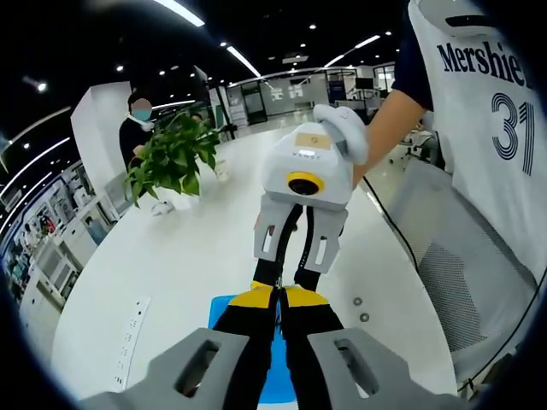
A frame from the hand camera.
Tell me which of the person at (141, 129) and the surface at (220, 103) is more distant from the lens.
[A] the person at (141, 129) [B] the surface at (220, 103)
B
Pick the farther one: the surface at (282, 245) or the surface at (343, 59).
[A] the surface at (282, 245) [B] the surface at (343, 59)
B
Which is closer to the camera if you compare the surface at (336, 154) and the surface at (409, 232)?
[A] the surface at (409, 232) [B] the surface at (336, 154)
B
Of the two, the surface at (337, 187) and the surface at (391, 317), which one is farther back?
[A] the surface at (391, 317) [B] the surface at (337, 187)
A
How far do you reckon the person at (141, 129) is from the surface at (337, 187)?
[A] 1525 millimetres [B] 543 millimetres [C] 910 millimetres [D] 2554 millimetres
A
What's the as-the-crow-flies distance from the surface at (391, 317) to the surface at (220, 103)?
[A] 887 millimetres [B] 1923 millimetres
B
